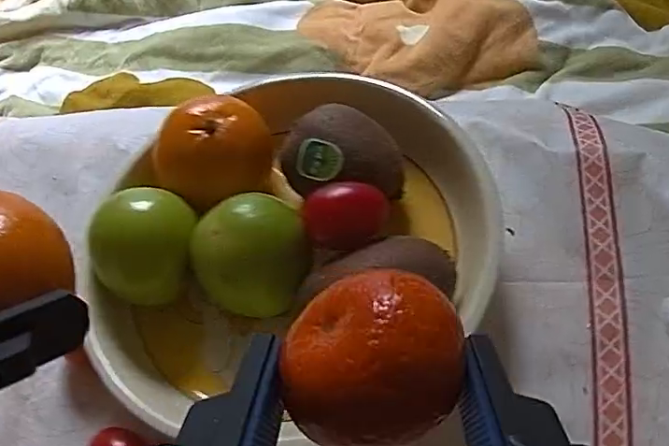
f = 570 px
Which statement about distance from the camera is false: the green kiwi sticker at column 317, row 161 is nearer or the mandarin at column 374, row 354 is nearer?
the green kiwi sticker is nearer

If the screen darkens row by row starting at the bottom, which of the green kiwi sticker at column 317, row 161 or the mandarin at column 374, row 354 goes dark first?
the mandarin

